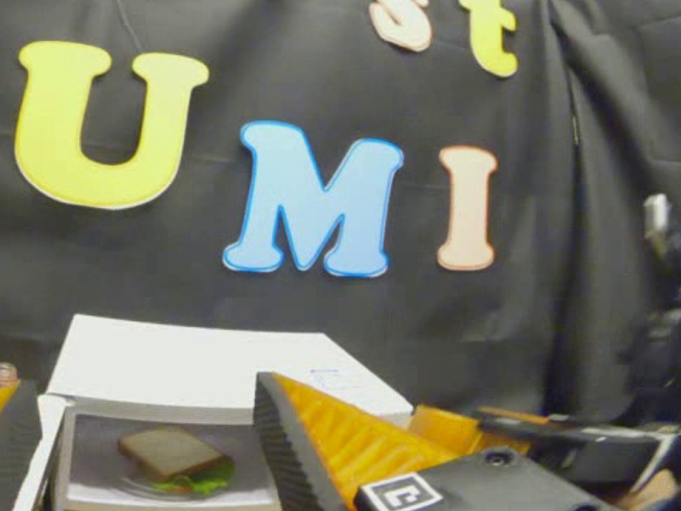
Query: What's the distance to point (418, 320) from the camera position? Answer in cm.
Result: The depth is 104.5 cm.
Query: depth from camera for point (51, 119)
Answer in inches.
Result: Around 24.4 in.
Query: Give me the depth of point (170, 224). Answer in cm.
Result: About 77.1 cm.
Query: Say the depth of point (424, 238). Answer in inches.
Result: Its depth is about 40.8 in.
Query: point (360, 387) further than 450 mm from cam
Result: yes
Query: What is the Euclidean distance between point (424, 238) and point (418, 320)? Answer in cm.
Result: Approximately 20.8 cm.
